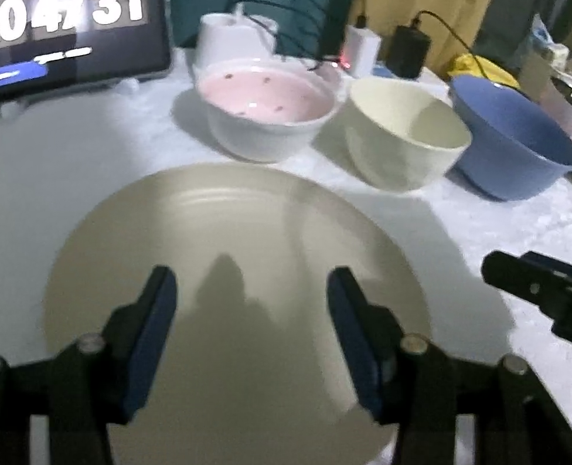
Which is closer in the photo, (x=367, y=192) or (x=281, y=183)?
(x=281, y=183)

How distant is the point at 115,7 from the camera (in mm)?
293

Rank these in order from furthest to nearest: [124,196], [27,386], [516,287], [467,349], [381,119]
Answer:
[381,119] > [467,349] > [124,196] > [516,287] > [27,386]

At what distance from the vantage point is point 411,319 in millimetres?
188

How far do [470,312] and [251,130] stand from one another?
0.695ft

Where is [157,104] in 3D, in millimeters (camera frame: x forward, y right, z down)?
(330, -129, -128)

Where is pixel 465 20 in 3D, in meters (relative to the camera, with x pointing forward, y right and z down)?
(0.433, 0.288, -0.311)

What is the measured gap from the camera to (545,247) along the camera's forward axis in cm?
30.2

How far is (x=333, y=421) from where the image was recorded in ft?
0.55

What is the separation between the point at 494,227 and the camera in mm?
308

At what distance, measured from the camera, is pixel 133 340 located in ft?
0.26

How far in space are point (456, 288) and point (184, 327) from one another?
196 millimetres

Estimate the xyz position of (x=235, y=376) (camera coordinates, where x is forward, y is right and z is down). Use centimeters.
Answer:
(17.9, -2.5, 7.6)

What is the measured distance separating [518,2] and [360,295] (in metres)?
1.04

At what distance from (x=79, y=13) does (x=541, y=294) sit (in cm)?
43.9

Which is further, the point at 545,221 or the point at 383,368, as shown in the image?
the point at 545,221

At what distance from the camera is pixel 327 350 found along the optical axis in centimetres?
19.9

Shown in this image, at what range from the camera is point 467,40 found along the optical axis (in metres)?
0.46

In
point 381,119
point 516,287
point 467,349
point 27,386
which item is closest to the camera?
point 27,386

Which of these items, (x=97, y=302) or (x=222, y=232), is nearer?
(x=97, y=302)

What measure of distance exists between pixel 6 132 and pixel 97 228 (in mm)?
196

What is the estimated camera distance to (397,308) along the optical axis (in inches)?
7.78

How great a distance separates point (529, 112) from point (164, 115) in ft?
1.37
